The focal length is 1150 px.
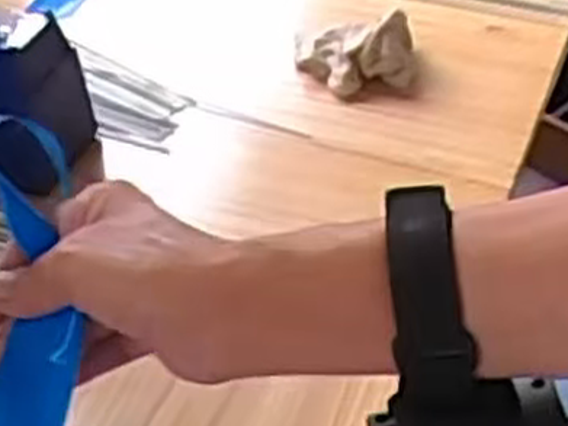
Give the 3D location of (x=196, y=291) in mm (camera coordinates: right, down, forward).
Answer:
(-31, 28, 412)

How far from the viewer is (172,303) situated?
414 mm

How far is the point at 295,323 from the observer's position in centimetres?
41.2

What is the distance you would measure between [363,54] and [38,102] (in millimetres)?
202

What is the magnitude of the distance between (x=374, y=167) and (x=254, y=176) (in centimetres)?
6.9

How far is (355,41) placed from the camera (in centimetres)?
72.6

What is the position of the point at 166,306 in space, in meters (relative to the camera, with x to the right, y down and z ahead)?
(-0.043, 0.034, 0.415)

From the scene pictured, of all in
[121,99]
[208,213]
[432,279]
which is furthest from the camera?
[121,99]

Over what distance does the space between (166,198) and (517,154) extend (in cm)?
20.5

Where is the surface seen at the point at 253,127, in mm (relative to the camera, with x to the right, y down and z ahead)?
(-18, -52, 695)

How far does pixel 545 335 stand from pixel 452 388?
4.1 centimetres

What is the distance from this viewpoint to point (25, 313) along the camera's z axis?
0.469 meters

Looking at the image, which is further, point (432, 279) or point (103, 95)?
point (103, 95)

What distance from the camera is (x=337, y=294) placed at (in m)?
0.404

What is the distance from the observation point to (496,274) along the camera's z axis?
1.262 feet

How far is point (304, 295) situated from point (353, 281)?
18 millimetres

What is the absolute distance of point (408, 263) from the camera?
397 millimetres

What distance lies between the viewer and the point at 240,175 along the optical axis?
26.21 inches

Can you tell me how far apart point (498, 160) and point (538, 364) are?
29.3 cm

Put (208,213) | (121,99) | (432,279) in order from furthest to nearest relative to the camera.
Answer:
1. (121,99)
2. (208,213)
3. (432,279)

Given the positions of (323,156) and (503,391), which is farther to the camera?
(323,156)

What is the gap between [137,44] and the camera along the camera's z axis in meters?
0.888

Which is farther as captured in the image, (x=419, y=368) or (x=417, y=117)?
(x=417, y=117)
